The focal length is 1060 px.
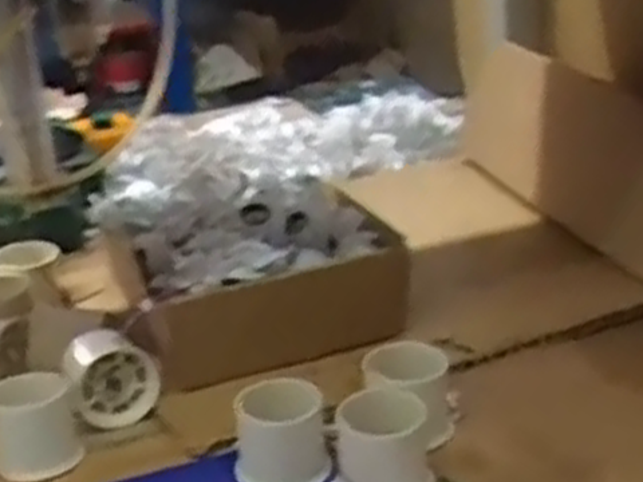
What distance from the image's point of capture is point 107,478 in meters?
0.66

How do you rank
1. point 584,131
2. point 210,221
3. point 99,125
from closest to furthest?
point 210,221 → point 584,131 → point 99,125

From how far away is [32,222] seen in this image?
960mm

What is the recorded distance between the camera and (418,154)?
1171mm

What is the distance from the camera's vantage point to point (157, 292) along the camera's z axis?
732mm

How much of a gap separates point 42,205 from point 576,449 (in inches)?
20.86

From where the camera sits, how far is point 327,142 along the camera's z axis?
1186 millimetres

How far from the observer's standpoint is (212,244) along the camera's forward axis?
0.75 meters

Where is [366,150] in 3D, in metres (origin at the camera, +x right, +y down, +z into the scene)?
(0.048, -0.097, 1.152)

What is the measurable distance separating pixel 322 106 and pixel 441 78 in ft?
3.63

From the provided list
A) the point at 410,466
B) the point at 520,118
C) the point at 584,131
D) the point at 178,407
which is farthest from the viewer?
the point at 520,118

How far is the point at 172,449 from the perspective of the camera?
67.3cm

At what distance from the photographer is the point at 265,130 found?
1.22 m

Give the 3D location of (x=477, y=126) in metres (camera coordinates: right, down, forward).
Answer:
(0.149, -0.109, 1.035)

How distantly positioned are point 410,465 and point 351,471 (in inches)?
1.43

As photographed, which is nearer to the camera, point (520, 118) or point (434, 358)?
point (434, 358)

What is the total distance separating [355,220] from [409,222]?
0.39 m

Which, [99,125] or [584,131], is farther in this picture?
[99,125]

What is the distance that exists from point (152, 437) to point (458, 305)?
28.0 centimetres

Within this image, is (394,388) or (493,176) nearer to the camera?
(394,388)

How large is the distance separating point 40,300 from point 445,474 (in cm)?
34.0

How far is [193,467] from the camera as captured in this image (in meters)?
0.66

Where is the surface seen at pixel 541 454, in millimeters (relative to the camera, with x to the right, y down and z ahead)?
(133, 129, 645)
